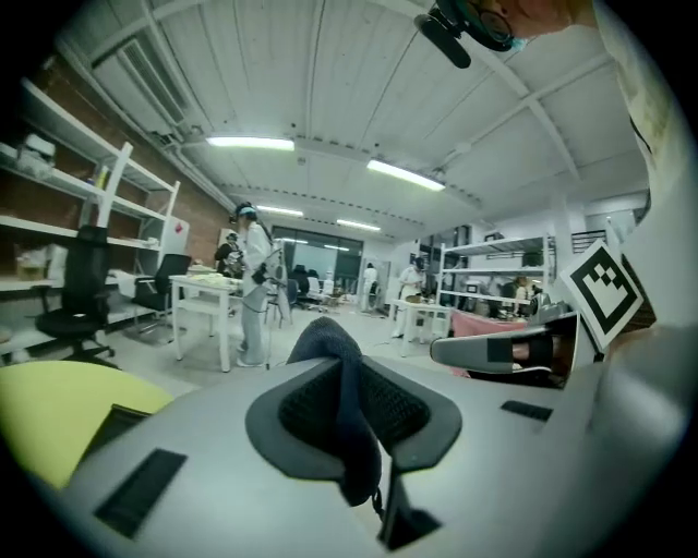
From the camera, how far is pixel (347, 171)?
The camera is 286.3 cm from pixel (347, 171).
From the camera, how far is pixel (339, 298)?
The camera is 501.9 cm from pixel (339, 298).
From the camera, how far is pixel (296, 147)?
The camera is 203.8 cm from pixel (296, 147).
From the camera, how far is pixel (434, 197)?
The camera is 313.6 cm from pixel (434, 197).
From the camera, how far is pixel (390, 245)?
The camera is 528.3 cm from pixel (390, 245).
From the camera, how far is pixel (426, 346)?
The camera is 278.7 cm from pixel (426, 346).
